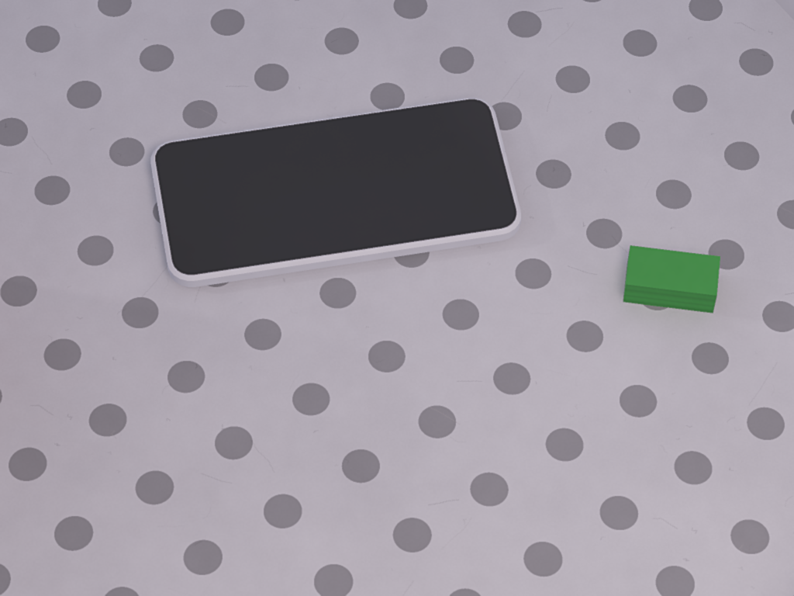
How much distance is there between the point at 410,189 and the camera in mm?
1110

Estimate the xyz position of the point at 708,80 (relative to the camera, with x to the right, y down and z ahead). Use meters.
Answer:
(0.143, -0.100, 1.154)

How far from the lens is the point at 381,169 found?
1.115 meters

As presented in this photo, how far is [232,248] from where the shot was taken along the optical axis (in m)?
1.092

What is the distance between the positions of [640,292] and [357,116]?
0.154m

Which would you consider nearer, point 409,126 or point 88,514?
point 88,514

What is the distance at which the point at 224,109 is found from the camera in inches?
44.99

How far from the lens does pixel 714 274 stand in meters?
1.080

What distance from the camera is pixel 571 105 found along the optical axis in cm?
114.6

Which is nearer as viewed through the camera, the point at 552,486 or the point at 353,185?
the point at 552,486

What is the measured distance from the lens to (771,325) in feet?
3.555

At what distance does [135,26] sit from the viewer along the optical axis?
3.830 ft

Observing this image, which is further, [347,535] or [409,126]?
[409,126]

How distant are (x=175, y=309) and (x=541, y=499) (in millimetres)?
180

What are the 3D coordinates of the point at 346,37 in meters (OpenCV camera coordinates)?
(-0.024, -0.121, 1.165)

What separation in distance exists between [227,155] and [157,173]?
0.032 metres

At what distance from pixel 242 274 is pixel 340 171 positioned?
6.7 cm
